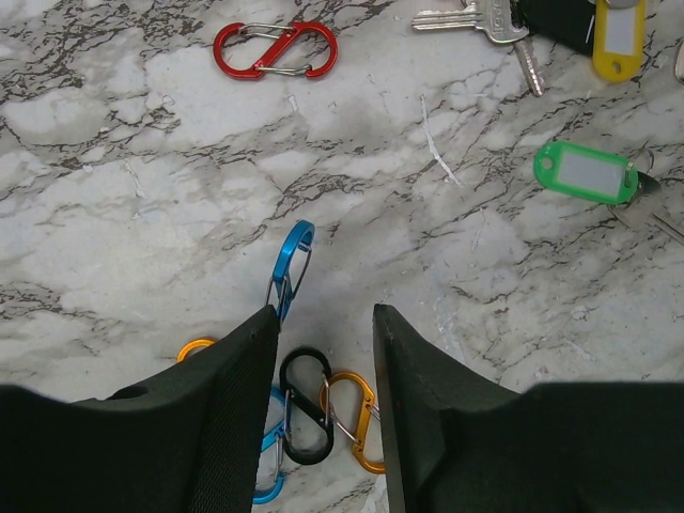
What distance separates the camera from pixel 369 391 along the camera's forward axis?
184 millimetres

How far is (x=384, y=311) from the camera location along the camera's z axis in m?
0.133

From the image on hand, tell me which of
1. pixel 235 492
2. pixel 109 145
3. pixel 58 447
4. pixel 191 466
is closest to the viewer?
pixel 58 447

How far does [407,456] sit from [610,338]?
16.6 centimetres

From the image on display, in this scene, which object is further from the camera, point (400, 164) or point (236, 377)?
point (400, 164)

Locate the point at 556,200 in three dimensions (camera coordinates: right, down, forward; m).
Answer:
(0.097, -0.028, 0.191)

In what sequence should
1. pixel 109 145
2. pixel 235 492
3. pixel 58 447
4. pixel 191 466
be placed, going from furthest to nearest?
pixel 109 145, pixel 235 492, pixel 191 466, pixel 58 447

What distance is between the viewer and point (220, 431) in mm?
76

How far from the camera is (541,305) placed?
0.632 feet

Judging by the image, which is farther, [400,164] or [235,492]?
[400,164]

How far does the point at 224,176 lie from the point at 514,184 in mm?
128

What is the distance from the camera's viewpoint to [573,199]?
192mm

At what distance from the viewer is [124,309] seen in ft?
0.579

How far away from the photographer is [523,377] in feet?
0.635

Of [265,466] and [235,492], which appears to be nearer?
[235,492]

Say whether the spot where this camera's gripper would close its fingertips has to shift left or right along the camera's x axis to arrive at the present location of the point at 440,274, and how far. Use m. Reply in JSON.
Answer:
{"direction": "right", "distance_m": 0.050}

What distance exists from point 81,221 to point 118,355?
0.058m

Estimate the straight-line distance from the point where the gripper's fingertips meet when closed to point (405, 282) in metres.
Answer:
0.051

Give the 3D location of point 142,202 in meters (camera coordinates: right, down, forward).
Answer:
(-0.085, -0.025, 0.175)

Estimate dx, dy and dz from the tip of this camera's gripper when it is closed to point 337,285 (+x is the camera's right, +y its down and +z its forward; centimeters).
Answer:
(0.3, -0.8, 3.5)

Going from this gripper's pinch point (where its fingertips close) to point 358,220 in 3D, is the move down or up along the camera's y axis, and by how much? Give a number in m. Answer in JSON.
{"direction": "up", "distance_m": 0.037}

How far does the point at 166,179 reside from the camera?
17.6 cm

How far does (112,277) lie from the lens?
175 mm

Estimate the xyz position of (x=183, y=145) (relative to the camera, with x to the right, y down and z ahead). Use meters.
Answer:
(-0.069, -0.049, 0.176)

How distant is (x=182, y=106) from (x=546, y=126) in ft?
0.528

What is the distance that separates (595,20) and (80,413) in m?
0.234

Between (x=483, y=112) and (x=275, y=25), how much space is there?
97 millimetres
